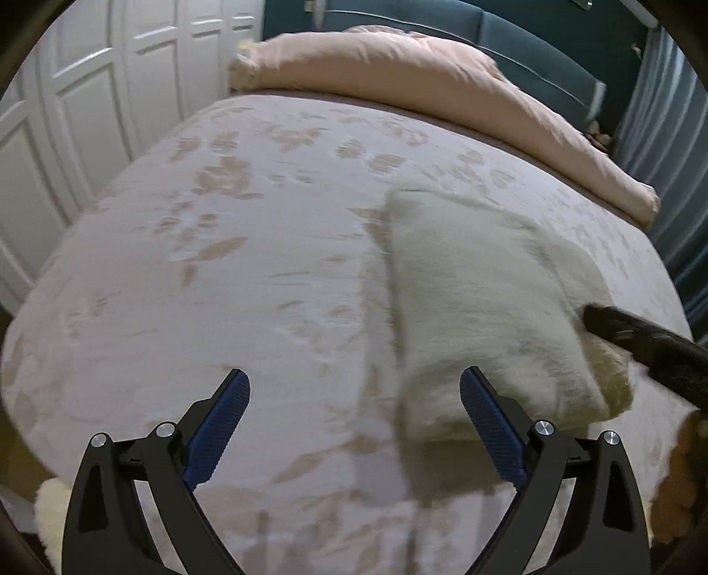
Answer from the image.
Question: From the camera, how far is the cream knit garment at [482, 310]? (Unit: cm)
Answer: 17.5 cm

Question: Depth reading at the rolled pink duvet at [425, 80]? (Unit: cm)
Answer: 50.1 cm

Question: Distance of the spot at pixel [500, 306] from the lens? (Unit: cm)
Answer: 17.7 cm

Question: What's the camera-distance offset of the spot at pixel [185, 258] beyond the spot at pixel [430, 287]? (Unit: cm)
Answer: 3.2 cm

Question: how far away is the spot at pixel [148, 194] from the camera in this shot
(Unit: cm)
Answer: 27.7 cm

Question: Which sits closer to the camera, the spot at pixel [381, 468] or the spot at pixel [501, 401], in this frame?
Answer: the spot at pixel [501, 401]

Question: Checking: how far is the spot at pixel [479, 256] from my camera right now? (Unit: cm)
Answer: 21.7 cm

